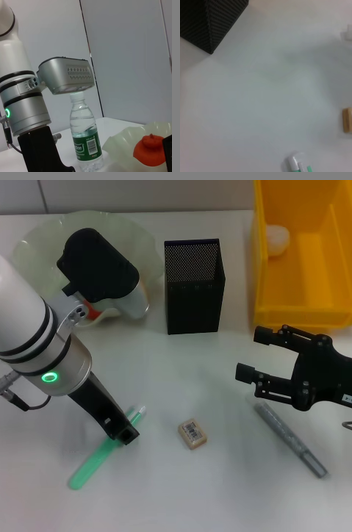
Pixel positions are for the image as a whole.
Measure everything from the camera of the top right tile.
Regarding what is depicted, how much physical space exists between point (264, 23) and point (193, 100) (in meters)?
0.10

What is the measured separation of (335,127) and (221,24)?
0.14 m

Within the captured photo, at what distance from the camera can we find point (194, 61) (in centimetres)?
20.7

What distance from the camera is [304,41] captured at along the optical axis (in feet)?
0.76

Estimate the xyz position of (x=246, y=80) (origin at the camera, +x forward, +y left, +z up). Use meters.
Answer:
(0.210, 0.019, 0.006)

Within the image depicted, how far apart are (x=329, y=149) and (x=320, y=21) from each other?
0.428 ft

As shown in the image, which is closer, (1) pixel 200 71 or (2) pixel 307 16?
(1) pixel 200 71

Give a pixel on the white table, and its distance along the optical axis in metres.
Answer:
(259,92), 0.209 metres

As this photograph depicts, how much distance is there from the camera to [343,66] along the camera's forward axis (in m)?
0.23

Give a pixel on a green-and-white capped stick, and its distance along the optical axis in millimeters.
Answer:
(298, 165), 189 millimeters

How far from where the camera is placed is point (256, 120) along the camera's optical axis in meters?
0.20

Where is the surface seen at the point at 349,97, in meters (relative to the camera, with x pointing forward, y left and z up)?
(0.222, -0.081, -0.011)

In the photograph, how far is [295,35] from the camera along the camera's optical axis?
0.23 m

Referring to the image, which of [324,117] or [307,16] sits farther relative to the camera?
[307,16]

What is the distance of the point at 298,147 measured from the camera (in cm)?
20.1

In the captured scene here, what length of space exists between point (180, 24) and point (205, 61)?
0.127ft

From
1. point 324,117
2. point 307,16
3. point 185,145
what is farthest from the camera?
point 307,16

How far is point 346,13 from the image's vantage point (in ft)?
0.82

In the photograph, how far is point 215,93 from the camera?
0.663ft
